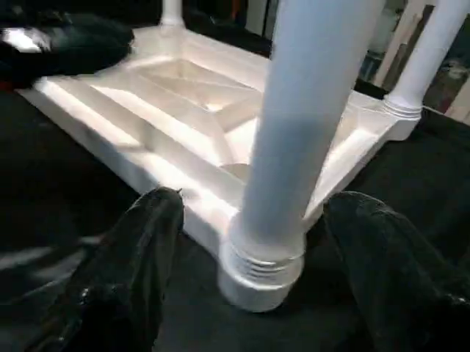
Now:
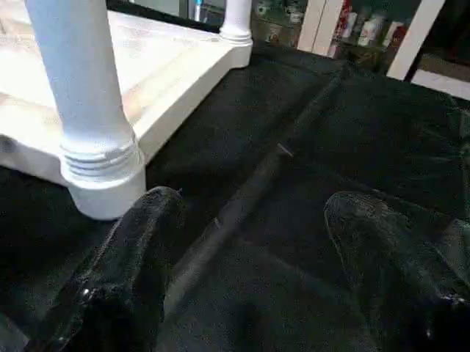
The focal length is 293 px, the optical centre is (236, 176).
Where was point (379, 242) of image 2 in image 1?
on the gripper
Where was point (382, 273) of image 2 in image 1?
on the gripper
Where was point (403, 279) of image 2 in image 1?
on the gripper
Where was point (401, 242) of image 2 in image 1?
on the gripper
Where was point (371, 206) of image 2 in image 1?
on the gripper
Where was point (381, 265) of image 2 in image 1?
on the gripper
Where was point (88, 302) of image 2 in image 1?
on the gripper
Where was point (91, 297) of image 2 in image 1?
on the gripper
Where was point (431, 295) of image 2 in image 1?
on the gripper
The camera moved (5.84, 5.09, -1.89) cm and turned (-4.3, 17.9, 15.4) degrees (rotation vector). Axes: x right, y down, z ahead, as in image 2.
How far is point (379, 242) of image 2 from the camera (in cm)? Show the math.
In image 1: it moves with the camera, so can't triangulate
Estimated depth ≈ 7.4 cm
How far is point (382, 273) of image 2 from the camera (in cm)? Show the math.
In image 1: it moves with the camera, so can't triangulate
Estimated depth ≈ 7.2 cm
